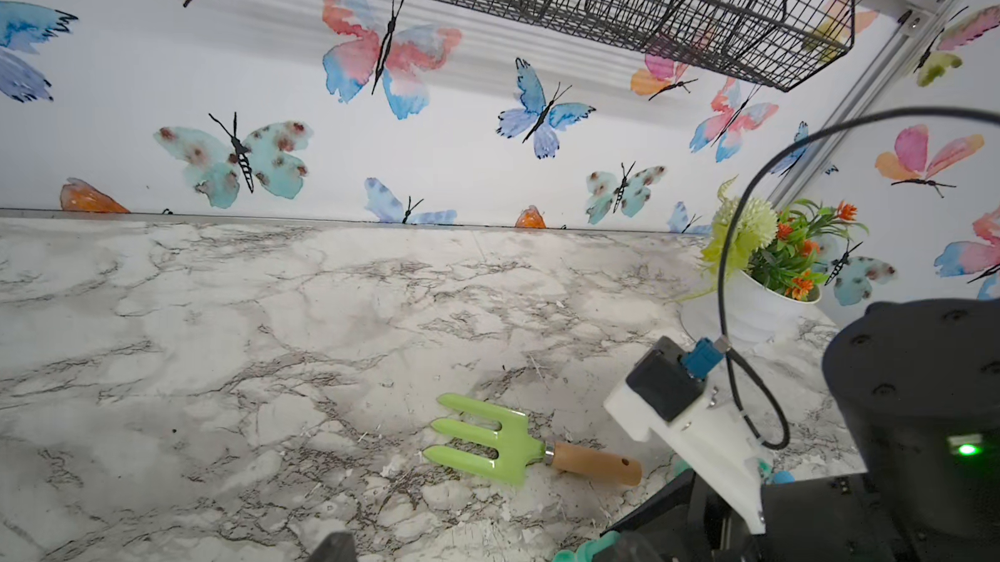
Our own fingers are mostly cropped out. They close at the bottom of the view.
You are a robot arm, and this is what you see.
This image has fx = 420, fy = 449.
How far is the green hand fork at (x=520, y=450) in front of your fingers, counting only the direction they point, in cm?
22.0 centimetres
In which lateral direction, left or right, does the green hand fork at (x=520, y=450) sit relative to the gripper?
right
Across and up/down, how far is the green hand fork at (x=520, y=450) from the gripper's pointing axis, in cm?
right: 3.8 centimetres; down: 18.6 centimetres
